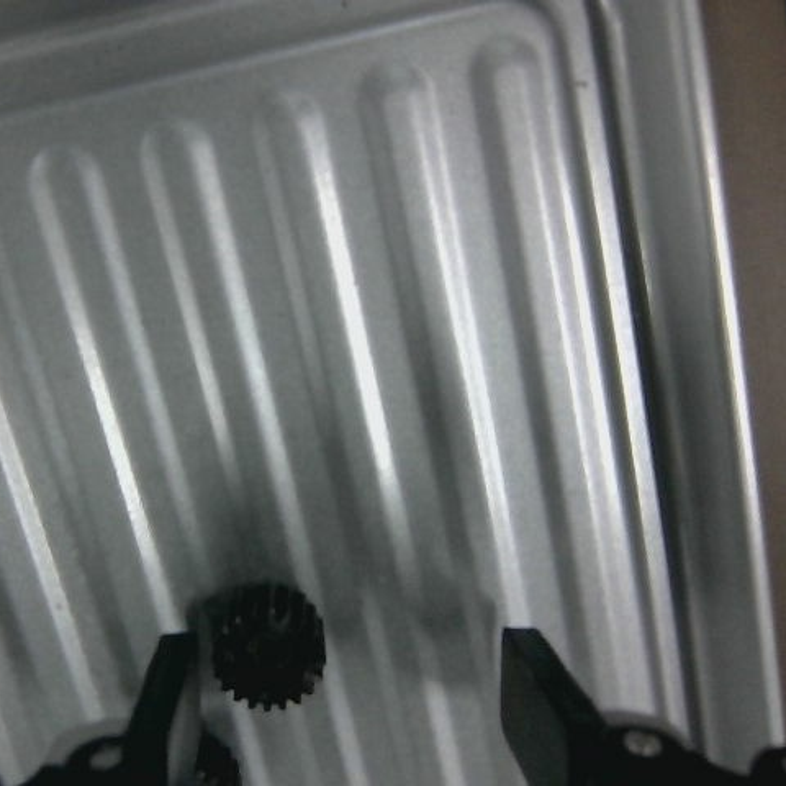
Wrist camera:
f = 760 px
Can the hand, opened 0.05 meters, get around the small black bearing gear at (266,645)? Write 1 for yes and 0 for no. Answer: 1
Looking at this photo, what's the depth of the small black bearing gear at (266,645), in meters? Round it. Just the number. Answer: 0.15
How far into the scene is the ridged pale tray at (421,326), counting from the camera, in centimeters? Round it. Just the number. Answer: 14
